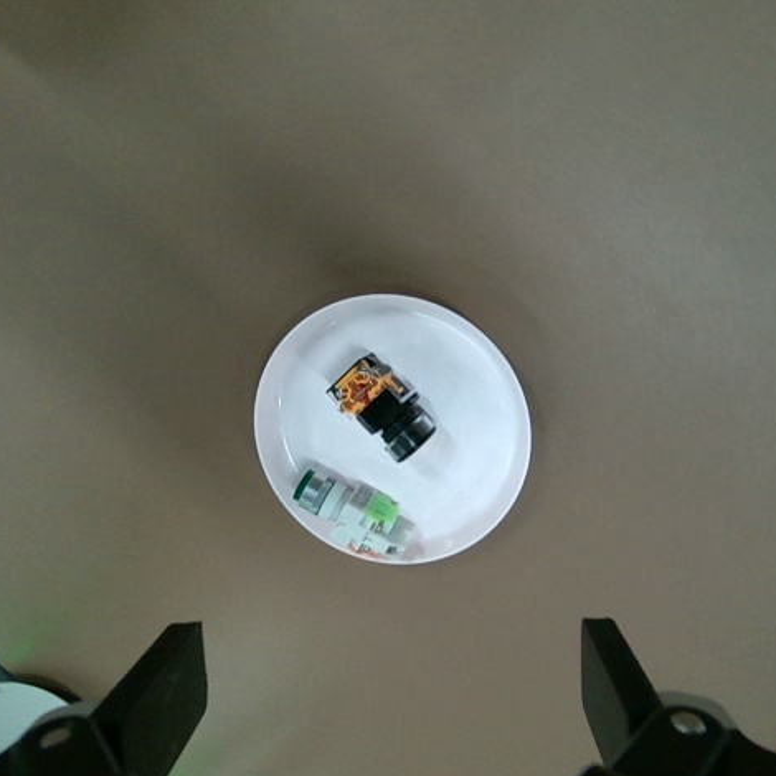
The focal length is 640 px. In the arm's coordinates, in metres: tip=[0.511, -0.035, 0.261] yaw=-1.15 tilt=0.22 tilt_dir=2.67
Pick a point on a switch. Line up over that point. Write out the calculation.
Switch: at (382, 405)
Spot straight below the gripper: (482, 391)
Gap right in the picture: about -0.062 m
Gap up in the picture: about -0.005 m
Picture right, in the arm's axes = (cos(yaw), sin(yaw)) = (cos(-1.15), sin(-1.15)) = (0.408, -0.913)
Picture up, in the arm's axes = (-sin(yaw), cos(yaw)) = (0.913, 0.408)
Move = gap right * picture right + gap up * picture up = -0.062 * (0.408, -0.913) + (-0.005) * (0.913, 0.408) = (-0.030, 0.055) m
New position = tip + move = (0.511, -0.035) + (-0.030, 0.055) = (0.481, 0.020) m
Length of the move = sqrt((-0.030)^2 + 0.055^2) = 0.063 m
Lined up to begin with (within 0.02 m)? 0.063 >= 0.02, so no
